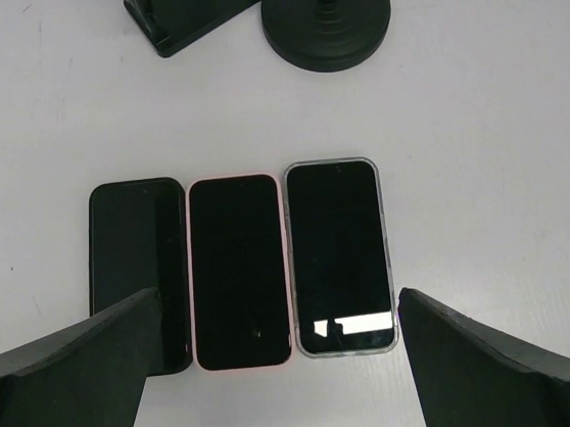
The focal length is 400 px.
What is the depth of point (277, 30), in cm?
34.1
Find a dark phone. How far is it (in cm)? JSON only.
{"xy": [136, 215], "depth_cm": 31.4}
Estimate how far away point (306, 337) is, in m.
0.29
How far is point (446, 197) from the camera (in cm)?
32.0
